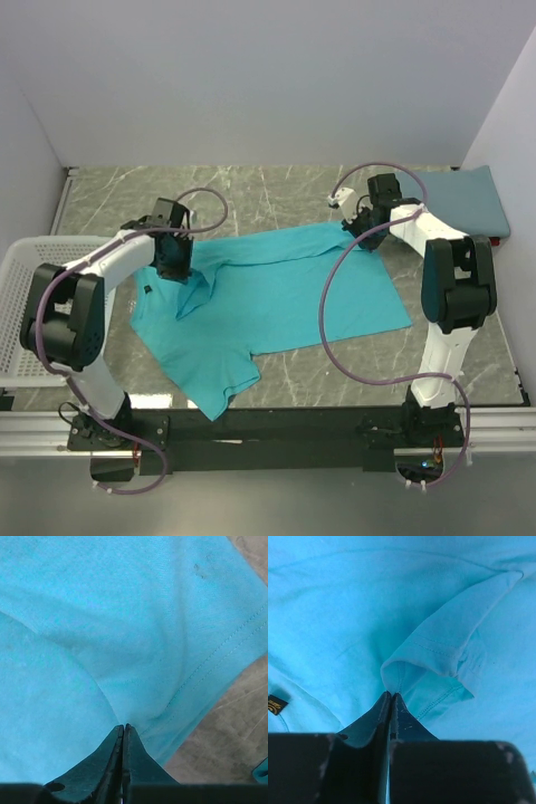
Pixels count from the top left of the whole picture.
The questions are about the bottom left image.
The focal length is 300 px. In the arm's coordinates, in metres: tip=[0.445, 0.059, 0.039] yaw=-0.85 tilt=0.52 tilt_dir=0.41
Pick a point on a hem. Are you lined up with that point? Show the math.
Hem: at (219, 660)
Where the gripper would land: (119, 716)
Gap right in the picture ≈ 0.056 m
Gap up in the picture ≈ 0.031 m
Picture right, in the arm's axes = (cos(yaw), sin(yaw)) = (cos(-0.85), sin(-0.85)) = (0.660, -0.751)
Picture up, in the arm's axes = (-sin(yaw), cos(yaw)) = (0.751, 0.660)
Move = gap right × picture right + gap up × picture up = 0.056 × (0.660, -0.751) + 0.031 × (0.751, 0.660) = (0.060, -0.022) m
New position = tip + move = (0.445, 0.059) + (0.060, -0.022) = (0.505, 0.037) m
Length of the move = √(0.060² + (-0.022)²) = 0.064 m
Lined up (within 0.02 m)? 0.064 ≥ 0.02, so no
